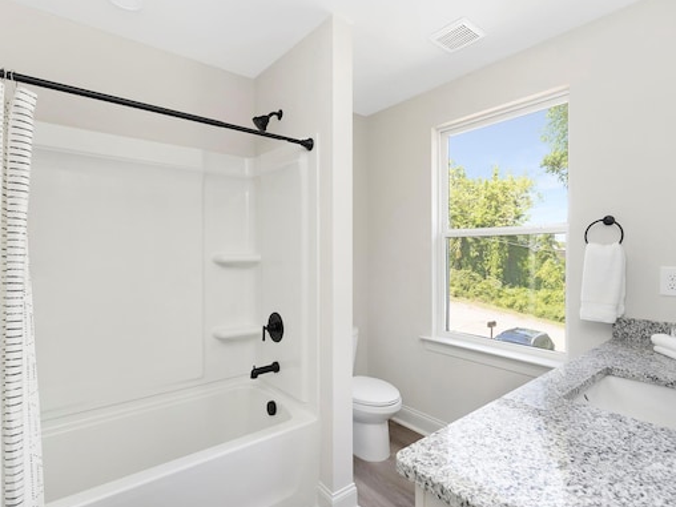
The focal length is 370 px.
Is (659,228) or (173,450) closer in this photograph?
(659,228)

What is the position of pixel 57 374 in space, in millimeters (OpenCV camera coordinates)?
(-1329, 575, 1850)

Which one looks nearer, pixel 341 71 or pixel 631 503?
pixel 631 503

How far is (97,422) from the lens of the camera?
188 centimetres

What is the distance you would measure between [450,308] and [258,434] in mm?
1529

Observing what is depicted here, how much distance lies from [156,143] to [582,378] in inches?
88.9

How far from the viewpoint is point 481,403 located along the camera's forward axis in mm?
2255

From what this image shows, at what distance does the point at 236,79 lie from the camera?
2.42m

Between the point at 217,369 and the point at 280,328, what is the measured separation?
52 cm

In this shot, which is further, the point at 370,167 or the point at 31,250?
the point at 370,167

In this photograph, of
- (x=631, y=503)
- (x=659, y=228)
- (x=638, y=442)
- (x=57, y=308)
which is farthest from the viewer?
(x=57, y=308)

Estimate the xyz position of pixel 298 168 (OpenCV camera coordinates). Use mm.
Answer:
(-204, -455, 1975)

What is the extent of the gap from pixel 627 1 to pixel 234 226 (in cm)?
234

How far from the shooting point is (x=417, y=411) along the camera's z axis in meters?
2.66

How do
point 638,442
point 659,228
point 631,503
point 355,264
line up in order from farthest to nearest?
point 355,264
point 659,228
point 638,442
point 631,503

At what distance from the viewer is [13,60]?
70.3 inches

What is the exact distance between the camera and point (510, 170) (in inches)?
88.6

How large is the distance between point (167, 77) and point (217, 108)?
312 mm

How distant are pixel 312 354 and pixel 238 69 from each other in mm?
1817

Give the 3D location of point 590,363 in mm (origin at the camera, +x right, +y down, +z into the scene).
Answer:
(932, 406, 1325)

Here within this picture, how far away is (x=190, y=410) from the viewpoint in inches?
84.9

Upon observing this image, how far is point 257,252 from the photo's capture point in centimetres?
240

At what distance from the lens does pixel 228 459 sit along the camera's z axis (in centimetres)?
157
